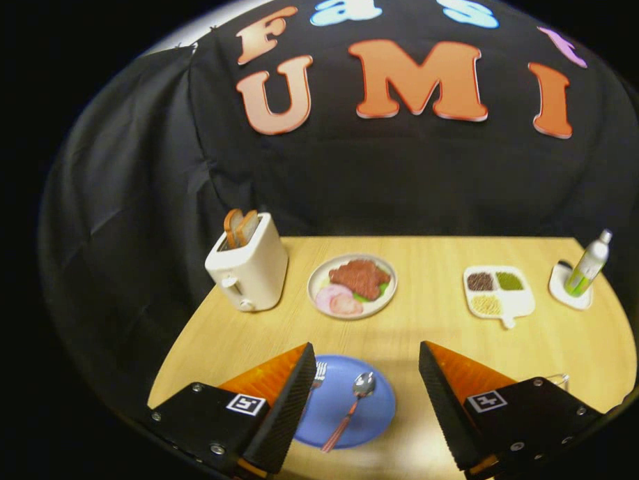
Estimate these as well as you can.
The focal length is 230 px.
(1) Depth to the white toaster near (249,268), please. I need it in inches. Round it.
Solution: ~17 inches
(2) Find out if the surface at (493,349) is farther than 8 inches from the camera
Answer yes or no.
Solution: yes
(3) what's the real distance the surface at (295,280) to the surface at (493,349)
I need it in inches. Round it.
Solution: ~19 inches
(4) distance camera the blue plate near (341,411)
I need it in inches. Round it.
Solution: ~10 inches
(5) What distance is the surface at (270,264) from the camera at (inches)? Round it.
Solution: ~20 inches
